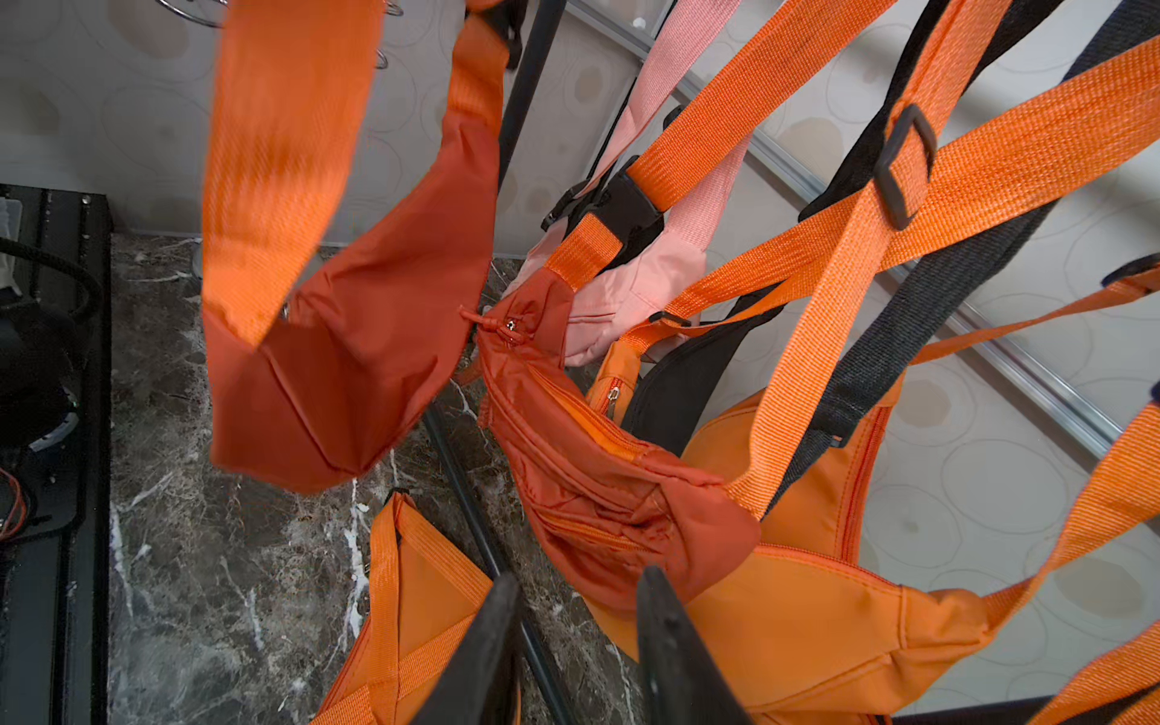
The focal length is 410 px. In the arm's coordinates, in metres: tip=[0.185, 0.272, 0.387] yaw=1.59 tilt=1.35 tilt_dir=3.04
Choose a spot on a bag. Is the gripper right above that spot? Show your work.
Bag: pixel (429, 587)
Where the gripper would land: below the picture
Error right in the picture ~ 0.016 m
Error up in the picture ~ 0.125 m
Picture right, in the arm's axes = (cos(yaw), sin(yaw)) = (cos(1.59), sin(1.59)) = (-0.019, 1.000)
Picture up, in the arm's axes = (-sin(yaw), cos(yaw)) = (-1.000, -0.019)
Move = error right * picture right + error up * picture up = 0.016 * (-0.019, 1.000) + 0.125 * (-1.000, -0.019) = (-0.125, 0.014) m
New position = tip + move = (0.185, 0.272) + (-0.125, 0.014) = (0.060, 0.286) m
Distance to move = sqrt((-0.125)**2 + 0.014**2) = 0.126 m
Lined up (within 0.02 m)? 0.126 >= 0.02, so no
